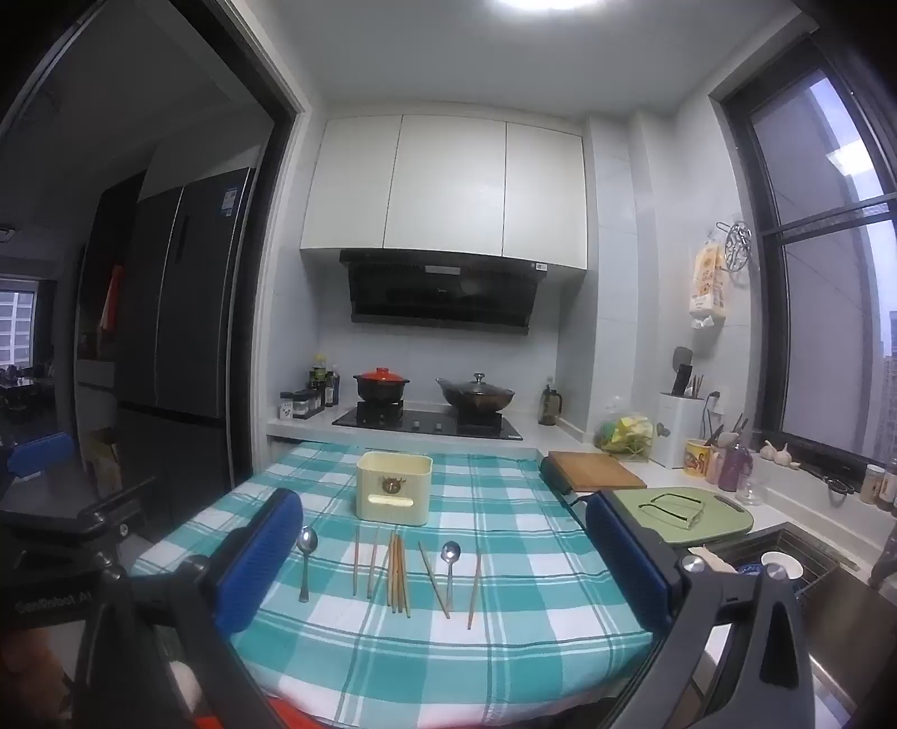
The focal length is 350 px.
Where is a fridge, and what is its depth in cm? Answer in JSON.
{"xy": [172, 342], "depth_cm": 112.6}
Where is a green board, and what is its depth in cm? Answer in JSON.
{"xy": [689, 517], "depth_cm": 54.7}
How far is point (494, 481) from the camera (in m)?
0.992
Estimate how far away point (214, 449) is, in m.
1.149
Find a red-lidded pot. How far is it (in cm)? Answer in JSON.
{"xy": [381, 386], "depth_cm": 142.3}
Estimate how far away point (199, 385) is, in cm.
113.7
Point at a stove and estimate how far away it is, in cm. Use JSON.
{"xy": [375, 416], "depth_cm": 143.9}
